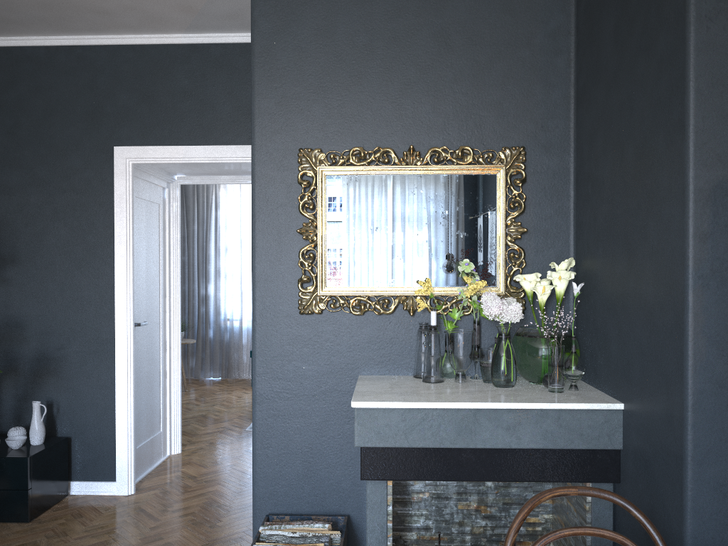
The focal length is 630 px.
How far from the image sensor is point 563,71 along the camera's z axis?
9.50ft

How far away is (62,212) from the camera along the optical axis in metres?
4.15

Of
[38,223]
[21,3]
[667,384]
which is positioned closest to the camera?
[667,384]

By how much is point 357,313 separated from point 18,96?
291 centimetres

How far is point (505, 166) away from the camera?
9.43 ft

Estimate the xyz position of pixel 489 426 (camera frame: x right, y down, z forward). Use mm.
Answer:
(463, 531, 2328)

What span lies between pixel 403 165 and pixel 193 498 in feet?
8.51

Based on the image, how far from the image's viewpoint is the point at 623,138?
230 centimetres

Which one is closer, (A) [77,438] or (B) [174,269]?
(A) [77,438]

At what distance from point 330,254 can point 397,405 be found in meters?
0.88

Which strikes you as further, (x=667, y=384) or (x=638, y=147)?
(x=638, y=147)

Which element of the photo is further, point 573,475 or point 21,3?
point 21,3

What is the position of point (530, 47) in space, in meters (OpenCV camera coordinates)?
(0.77, -1.08, 2.90)

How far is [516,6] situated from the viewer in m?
2.90

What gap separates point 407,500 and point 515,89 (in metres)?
1.96

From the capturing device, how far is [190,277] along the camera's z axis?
872 cm

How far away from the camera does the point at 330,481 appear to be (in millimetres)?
2960

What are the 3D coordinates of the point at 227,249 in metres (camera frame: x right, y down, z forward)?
(-1.89, -0.46, 8.76)

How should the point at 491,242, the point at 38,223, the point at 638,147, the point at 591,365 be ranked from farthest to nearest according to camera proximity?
the point at 38,223 > the point at 491,242 > the point at 591,365 > the point at 638,147

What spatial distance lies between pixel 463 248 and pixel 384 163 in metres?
0.53

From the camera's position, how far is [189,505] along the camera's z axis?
12.9 ft

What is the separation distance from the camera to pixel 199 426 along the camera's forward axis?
5.98 meters

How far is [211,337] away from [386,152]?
21.0 ft
